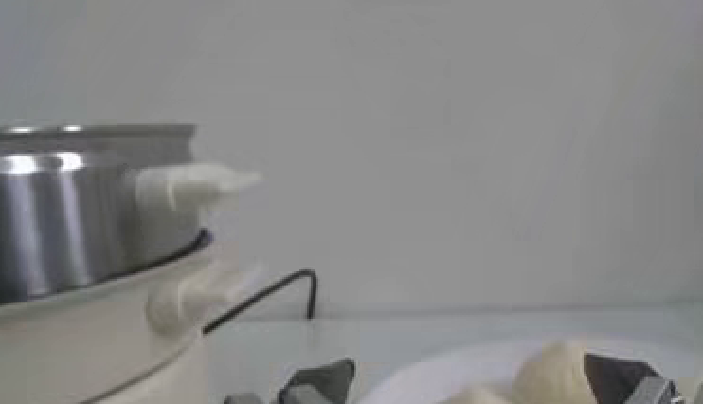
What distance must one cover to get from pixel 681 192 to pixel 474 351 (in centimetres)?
33.9

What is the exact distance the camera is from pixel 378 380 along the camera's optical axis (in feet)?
1.78

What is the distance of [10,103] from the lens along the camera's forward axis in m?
0.75

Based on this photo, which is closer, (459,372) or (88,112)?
(459,372)

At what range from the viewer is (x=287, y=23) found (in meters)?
0.70

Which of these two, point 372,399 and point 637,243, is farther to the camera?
point 637,243

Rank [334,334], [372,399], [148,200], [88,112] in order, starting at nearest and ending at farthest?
[148,200] < [372,399] < [334,334] < [88,112]

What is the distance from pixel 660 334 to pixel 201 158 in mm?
527

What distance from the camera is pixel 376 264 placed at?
0.72 m

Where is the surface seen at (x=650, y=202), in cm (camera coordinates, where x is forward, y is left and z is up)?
(67.5, -34.4, 0.1)

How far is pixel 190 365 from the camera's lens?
1.260 ft

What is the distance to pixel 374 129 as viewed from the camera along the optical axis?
27.76 inches

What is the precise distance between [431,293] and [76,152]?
472 mm

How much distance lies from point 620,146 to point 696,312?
0.20 metres

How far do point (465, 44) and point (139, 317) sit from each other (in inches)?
18.83

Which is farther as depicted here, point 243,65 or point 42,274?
point 243,65

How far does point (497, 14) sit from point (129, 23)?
1.296ft

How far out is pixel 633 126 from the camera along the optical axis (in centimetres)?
67.0

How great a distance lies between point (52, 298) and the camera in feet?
0.96

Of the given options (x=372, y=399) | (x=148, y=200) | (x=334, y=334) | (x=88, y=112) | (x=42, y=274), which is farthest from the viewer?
(x=88, y=112)

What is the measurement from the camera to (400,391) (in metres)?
0.47

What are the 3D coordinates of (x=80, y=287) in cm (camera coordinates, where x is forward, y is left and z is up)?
(30.5, 12.1, -3.9)

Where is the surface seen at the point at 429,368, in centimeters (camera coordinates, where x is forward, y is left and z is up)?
(50.3, -6.5, -13.7)
